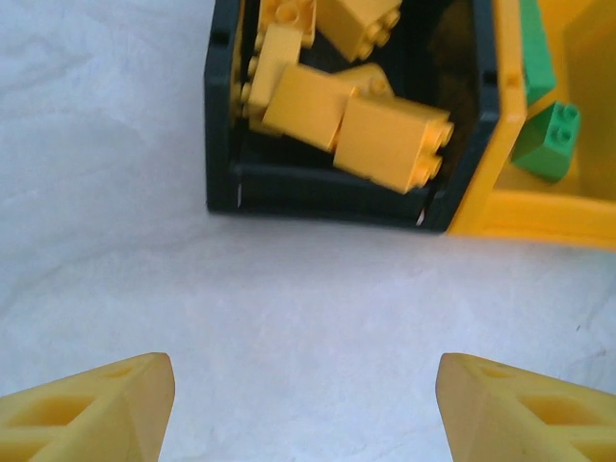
**Checking: how far is the point at (x=118, y=152) from my camera right now?**
It's roughly 208 millimetres from the lens.

**For the log: distance between the point at (x=535, y=247) and the point at (x=220, y=140)?**
~201 millimetres

**i need the depth for the point at (x=570, y=287)**
Close to 231 millimetres.

**What distance is the point at (x=220, y=140) from the camera at?**
Approximately 157 millimetres.

**Is the distance from the camera to the point at (x=592, y=307) greater than the distance to the point at (x=160, y=359)? Reply YES or NO.**
YES

**what depth is the point at (x=535, y=247) at**
It's roughly 234 millimetres from the lens.

